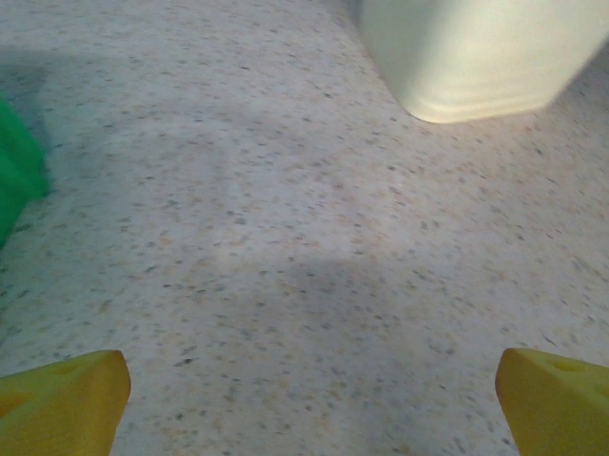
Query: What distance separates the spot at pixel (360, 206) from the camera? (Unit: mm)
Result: 197 millimeters.
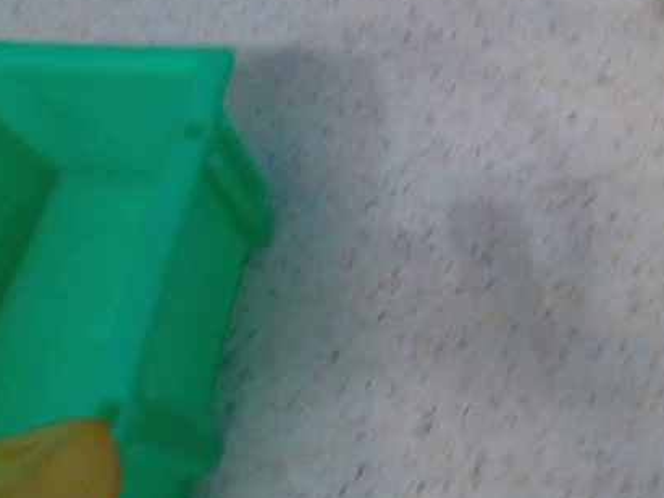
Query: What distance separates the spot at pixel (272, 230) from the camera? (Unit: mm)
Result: 272 millimeters.
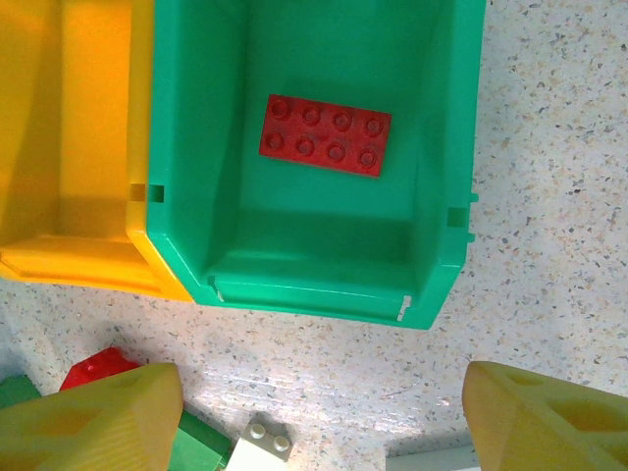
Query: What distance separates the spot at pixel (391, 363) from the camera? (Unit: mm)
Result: 221 millimeters.
